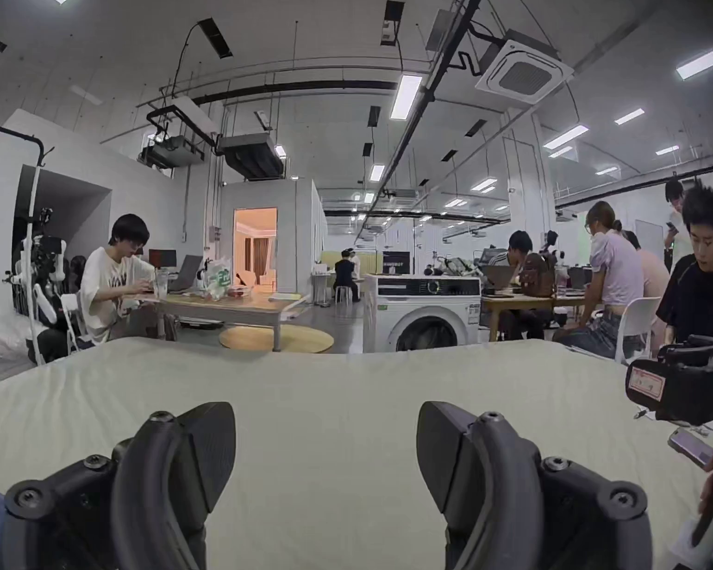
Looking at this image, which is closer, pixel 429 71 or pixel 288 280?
pixel 429 71

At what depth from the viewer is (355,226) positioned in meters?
7.87

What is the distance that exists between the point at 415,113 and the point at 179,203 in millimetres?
5353

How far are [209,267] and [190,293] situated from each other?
10.90 inches

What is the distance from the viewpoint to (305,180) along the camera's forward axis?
19.688 feet

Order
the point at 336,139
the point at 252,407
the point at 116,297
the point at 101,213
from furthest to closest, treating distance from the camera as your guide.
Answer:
the point at 336,139 > the point at 101,213 > the point at 116,297 > the point at 252,407

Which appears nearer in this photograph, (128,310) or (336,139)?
(128,310)

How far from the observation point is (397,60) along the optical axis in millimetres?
3191

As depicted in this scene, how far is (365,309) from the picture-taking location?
159.6 cm

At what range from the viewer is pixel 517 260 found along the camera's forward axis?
210.0 cm

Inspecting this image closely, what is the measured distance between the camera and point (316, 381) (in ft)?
2.31

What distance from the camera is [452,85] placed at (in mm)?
4696

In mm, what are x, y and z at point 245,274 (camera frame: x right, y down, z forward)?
(-2849, -272, 6358)

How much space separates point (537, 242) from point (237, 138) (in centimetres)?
711.7

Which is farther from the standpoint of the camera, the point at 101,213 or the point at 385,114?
the point at 385,114

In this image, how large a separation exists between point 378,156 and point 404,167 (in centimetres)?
102.5

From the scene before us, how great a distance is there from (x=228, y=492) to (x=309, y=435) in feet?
0.65

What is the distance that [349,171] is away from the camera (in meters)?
7.72

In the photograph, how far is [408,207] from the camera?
26.848 ft

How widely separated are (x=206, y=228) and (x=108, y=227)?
2.37 meters

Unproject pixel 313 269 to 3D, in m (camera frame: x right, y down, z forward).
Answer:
(-1.046, -0.390, 6.332)

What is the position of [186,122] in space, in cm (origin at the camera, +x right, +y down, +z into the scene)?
(-291.0, -293.5, 341.5)

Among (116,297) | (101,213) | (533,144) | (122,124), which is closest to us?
(116,297)
